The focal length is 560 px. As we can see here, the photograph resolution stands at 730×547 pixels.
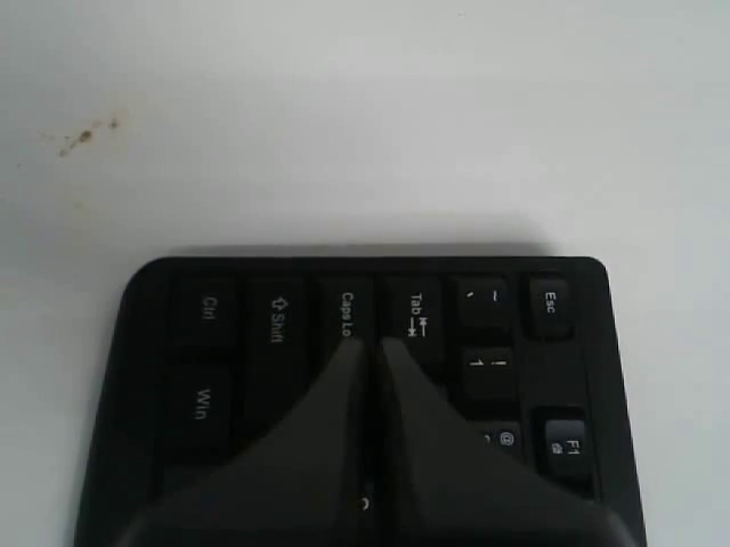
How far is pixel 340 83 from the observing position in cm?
19.8

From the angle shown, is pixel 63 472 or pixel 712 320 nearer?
pixel 63 472

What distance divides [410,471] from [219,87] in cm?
16.2

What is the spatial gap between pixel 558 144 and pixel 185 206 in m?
0.128

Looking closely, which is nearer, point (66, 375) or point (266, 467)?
point (266, 467)

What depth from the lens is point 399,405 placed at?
0.283ft

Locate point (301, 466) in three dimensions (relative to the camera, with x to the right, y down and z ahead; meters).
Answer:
(-0.007, 0.026, 0.067)

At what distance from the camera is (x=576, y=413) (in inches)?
5.90

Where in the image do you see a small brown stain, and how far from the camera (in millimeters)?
(81, 137), 185 millimeters

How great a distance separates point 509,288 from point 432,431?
0.089m

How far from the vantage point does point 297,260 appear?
162 millimetres

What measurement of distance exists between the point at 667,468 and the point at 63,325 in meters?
0.183

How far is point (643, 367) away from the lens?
17.5cm

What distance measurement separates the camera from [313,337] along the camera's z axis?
0.498 ft

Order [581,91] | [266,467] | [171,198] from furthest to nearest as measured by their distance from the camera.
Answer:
[581,91] > [171,198] > [266,467]

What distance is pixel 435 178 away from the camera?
0.190 m

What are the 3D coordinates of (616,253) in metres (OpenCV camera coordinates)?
(0.083, 0.001, 0.186)

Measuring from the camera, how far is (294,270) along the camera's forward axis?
15.9cm

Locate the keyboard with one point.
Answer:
(228,331)
